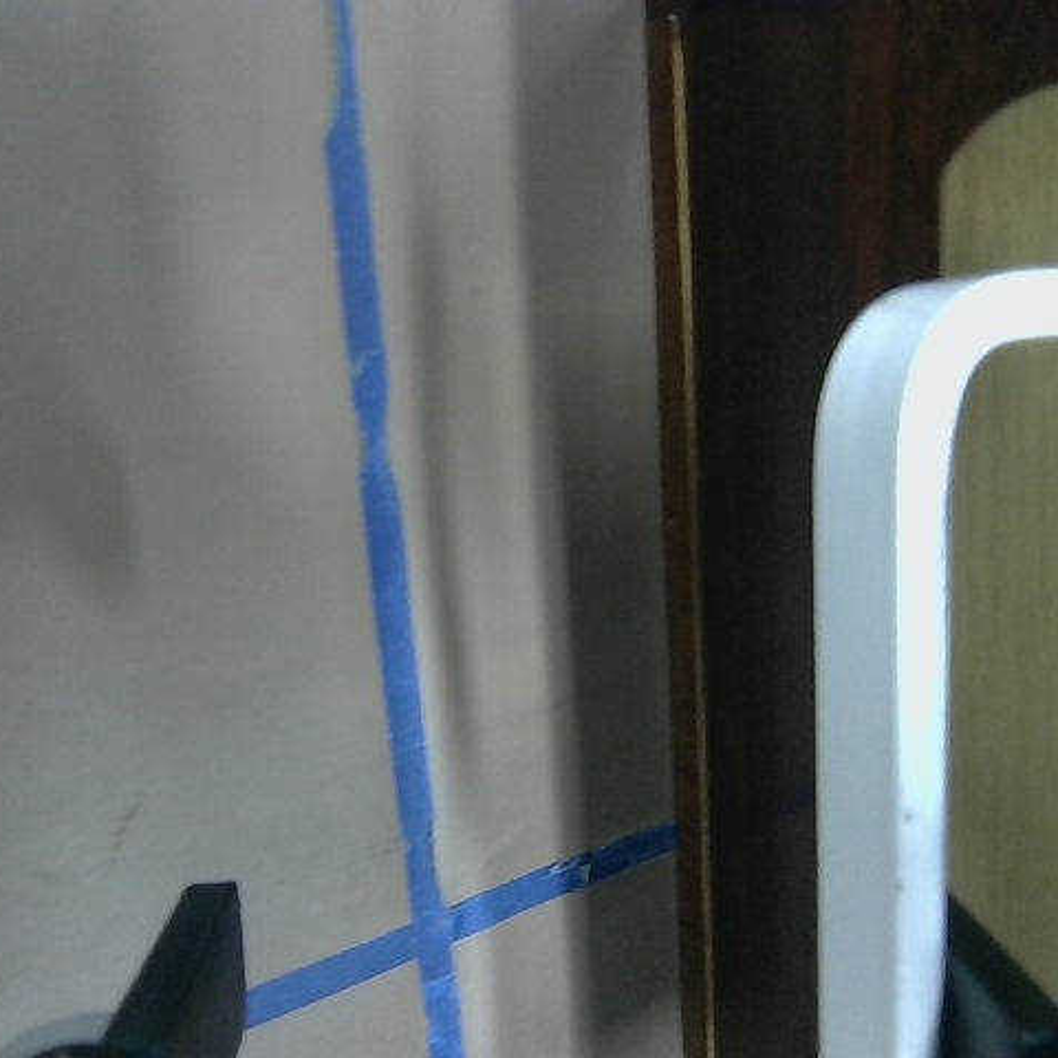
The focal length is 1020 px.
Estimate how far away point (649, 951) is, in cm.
30.4
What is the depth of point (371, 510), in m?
0.245
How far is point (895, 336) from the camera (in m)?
0.134
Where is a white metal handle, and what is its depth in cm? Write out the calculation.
Location: (909, 358)
Edges: (819, 976), (980, 278)
Size in the image = sqrt((980 - 819)**2 + (976 - 278)**2) = 716 px
True size ~ 9.6 cm
Depth = focal length * true size / size in the image = 1020 * 9.6 / 716 = 13.7 cm
